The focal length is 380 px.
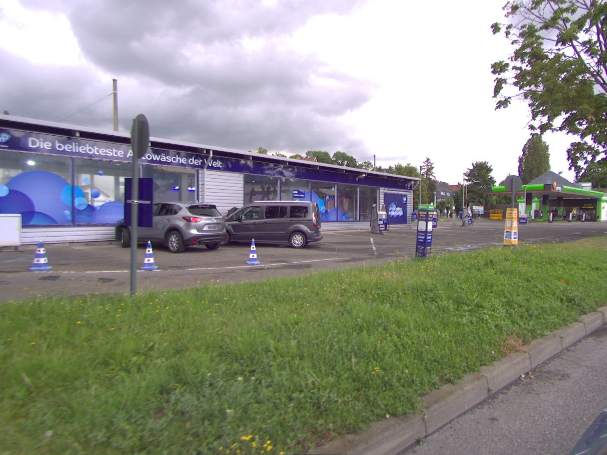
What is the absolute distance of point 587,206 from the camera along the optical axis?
7158 cm

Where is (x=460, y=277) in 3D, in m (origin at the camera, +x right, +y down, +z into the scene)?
(2.71, 0.84, 6.43)

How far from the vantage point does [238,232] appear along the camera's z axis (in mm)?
14980

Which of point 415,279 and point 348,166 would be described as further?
point 348,166

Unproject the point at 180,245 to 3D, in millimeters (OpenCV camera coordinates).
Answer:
(-3889, 559, 12016)

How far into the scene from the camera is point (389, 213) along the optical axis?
94.9 ft

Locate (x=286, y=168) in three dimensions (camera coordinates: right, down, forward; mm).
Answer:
(-925, -3198, 21141)

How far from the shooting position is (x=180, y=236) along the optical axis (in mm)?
12054

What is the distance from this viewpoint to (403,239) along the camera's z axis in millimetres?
19023

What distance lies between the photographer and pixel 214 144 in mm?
16970

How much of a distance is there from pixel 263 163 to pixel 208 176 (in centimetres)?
334

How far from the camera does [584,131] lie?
2082cm

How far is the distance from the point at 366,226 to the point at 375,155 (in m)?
16.2

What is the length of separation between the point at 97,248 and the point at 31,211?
2537 millimetres

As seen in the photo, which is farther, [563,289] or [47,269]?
[47,269]

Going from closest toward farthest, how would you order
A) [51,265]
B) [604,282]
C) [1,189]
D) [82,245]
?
[604,282] < [51,265] < [1,189] < [82,245]

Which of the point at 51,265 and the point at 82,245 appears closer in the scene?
the point at 51,265

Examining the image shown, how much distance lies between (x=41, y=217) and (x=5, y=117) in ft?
10.6

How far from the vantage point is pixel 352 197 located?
29.4 m

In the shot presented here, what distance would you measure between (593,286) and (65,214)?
1547cm

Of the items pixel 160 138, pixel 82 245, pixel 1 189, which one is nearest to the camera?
pixel 1 189

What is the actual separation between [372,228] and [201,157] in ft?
39.7

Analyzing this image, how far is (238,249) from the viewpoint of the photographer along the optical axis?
13.3 metres
